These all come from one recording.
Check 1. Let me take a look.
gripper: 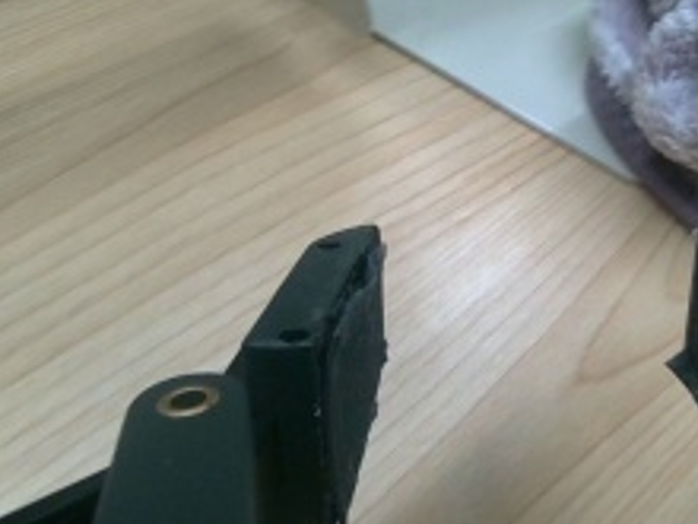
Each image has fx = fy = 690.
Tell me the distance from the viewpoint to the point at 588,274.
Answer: 5.9 inches
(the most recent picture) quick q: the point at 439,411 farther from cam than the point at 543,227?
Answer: no
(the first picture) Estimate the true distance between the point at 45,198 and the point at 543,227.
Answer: 4.6 inches
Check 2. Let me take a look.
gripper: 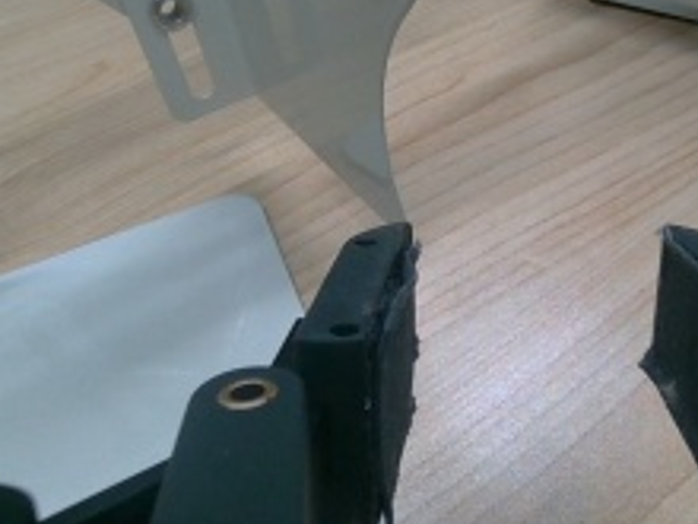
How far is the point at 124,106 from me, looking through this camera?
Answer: 9.6 inches
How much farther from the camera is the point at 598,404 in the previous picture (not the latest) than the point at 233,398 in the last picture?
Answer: 2.3 inches
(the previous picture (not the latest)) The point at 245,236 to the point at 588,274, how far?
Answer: 3.1 inches
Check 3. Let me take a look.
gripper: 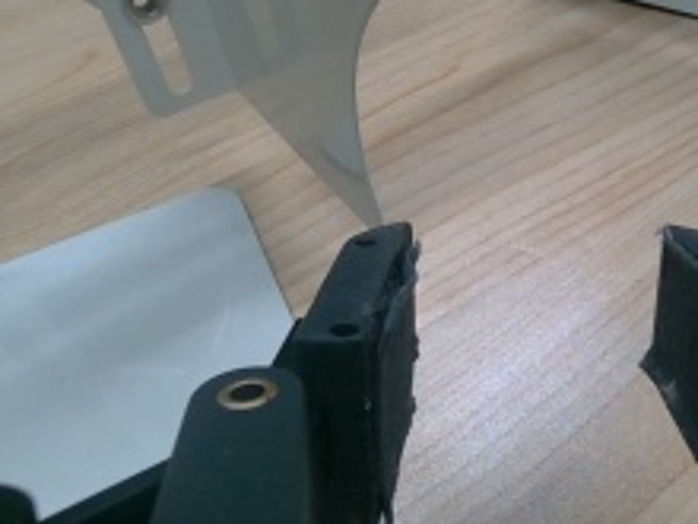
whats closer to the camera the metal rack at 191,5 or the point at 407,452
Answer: the point at 407,452
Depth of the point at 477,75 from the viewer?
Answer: 8.6 inches
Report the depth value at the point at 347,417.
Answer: 3.1 inches
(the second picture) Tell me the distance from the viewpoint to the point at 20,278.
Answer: 7.8 inches
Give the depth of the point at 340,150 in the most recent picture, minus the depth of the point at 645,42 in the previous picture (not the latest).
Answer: -2.4 inches
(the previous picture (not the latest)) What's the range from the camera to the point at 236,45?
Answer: 7.2 inches
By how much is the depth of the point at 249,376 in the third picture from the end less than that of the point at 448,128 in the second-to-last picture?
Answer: 5.4 inches
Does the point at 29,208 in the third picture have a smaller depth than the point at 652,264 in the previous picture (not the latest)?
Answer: no
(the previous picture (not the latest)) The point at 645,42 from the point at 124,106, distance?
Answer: 7.1 inches
